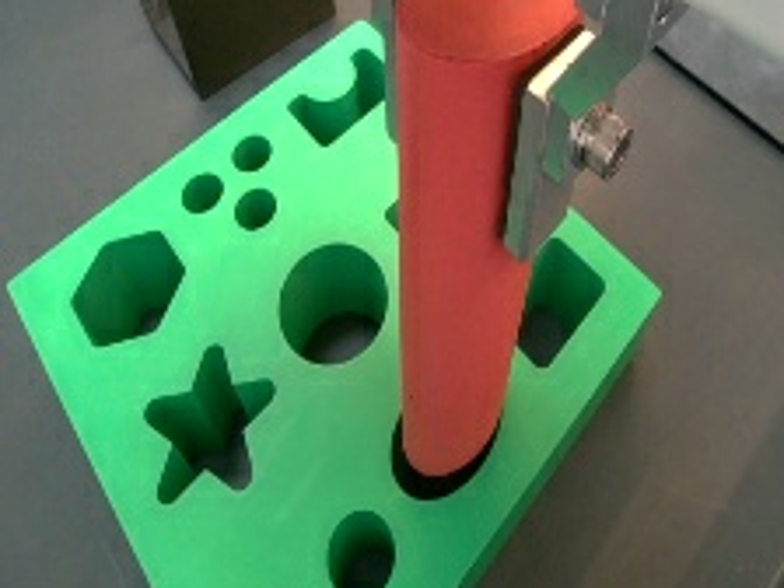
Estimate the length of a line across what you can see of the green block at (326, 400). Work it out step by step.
Real size ~ 23.0 cm
Opposite edges: (112, 206), (493, 551)
Apparent size = sqrt((493 - 112)**2 + (551 - 206)**2) = 514 px
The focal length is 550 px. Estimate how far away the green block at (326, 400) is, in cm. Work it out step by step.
Depth = focal length * real size / apparent size = 550 * 23.0 / 514 = 24.6 cm
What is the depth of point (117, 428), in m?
0.23
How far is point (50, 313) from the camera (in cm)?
25.7
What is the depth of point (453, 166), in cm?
12.7
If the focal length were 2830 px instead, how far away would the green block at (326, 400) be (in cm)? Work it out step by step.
Depth = focal length * real size / apparent size = 2830 * 23.0 / 514 = 126.6 cm
